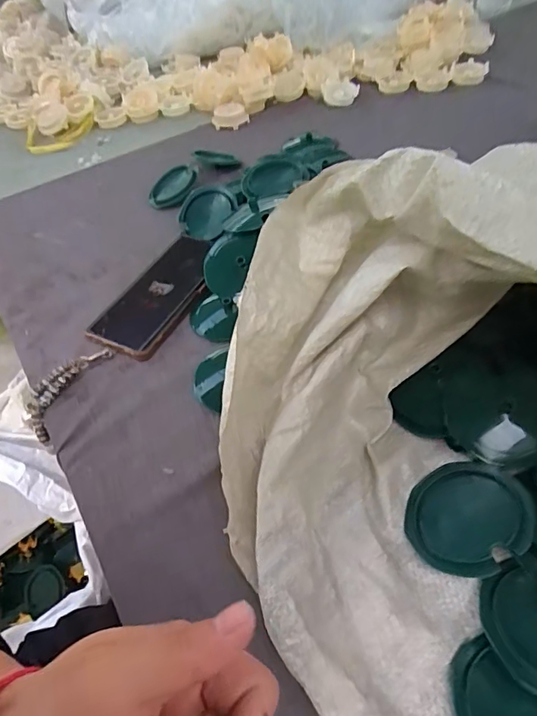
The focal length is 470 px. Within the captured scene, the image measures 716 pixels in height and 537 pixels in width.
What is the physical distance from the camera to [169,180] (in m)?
0.60

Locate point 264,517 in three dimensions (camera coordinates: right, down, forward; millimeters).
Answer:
(-2, 98, 291)

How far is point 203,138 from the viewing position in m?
0.74

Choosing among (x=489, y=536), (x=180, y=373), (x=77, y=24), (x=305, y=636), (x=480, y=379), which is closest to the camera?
(x=305, y=636)

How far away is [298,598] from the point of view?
0.878 feet

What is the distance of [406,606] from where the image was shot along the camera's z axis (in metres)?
0.27

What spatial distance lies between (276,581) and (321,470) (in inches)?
3.17

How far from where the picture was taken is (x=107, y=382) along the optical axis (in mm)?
413

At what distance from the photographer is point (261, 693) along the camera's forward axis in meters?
0.17

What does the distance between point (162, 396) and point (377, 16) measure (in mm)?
1024

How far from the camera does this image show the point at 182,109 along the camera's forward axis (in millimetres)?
804

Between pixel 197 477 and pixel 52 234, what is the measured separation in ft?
1.29

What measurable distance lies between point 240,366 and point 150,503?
120 mm

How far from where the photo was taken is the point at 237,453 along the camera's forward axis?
1.085 ft

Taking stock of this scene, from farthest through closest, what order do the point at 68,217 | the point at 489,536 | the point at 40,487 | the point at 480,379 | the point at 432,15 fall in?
1. the point at 432,15
2. the point at 68,217
3. the point at 40,487
4. the point at 480,379
5. the point at 489,536

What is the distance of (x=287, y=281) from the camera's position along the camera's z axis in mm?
343

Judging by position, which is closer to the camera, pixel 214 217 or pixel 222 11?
pixel 214 217

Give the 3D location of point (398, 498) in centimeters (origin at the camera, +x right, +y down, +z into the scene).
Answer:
(8.8, 9.5, 32.1)

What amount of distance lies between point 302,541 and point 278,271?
180mm

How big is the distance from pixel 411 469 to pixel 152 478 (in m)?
0.19

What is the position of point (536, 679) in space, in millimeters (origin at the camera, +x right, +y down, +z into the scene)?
(135, 162, 239)

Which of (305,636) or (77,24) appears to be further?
(77,24)
